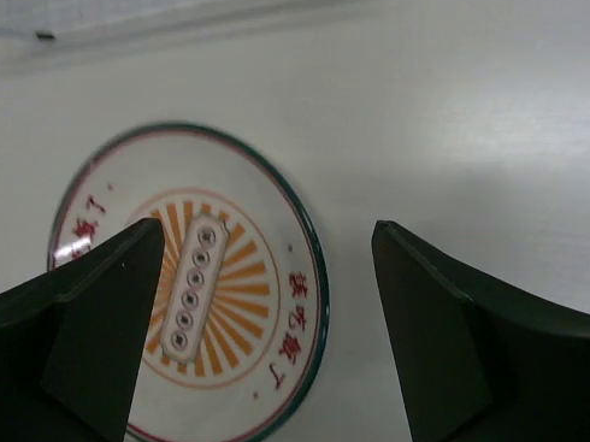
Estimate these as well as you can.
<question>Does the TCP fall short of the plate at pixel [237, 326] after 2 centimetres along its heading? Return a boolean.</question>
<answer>True</answer>
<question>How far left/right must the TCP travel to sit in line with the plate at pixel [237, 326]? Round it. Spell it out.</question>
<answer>Two centimetres to the left</answer>
